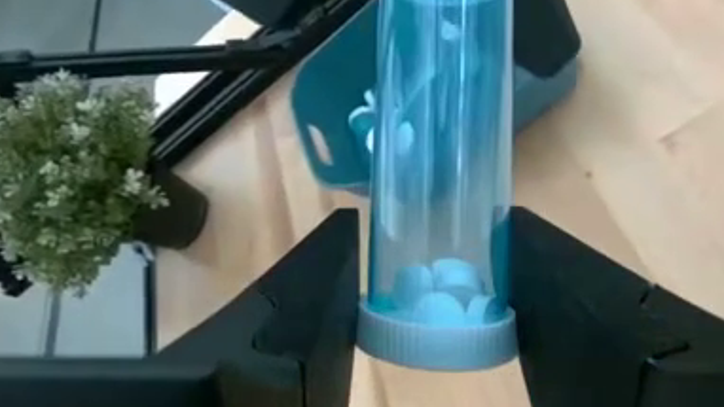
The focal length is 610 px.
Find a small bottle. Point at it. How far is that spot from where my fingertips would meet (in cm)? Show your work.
Where the fingertips would meet: at (425, 230), depth ~ 10.9 cm
Small bottle: at (436, 318), depth ~ 8.7 cm
Ahead = object depth - fingertip depth = 8.7 - 10.9 = -2.2 cm
Right of the fingertips ~ -0.1 cm
Down from the fingertips ~ 0.9 cm
Distance = sqrt(ahead**2 + right**2 + down**2) = sqrt((-2.2)**2 + (-0.1)**2 + 0.9**2) = 2.4 cm
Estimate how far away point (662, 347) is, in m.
0.059
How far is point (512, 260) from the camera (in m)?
0.093
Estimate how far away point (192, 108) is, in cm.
71.3
